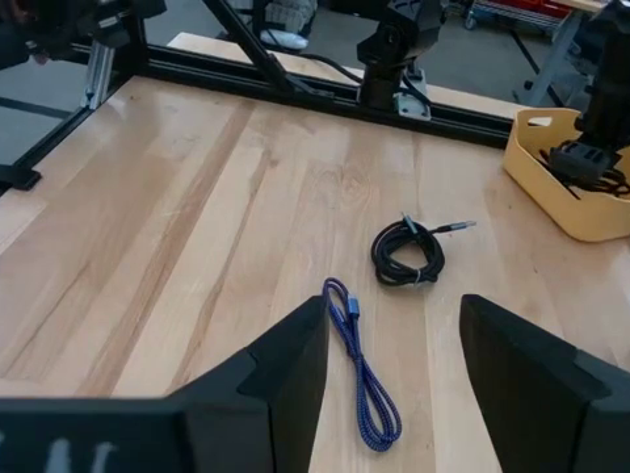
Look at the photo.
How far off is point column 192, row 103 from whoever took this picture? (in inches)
23.2 in.

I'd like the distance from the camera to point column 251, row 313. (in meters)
0.358 m.

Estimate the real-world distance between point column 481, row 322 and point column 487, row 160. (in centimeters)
56.0 cm.

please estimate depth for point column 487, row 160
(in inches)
23.1 in.

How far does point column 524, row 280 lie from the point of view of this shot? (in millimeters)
425 mm.

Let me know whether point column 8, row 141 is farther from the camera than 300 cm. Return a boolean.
False

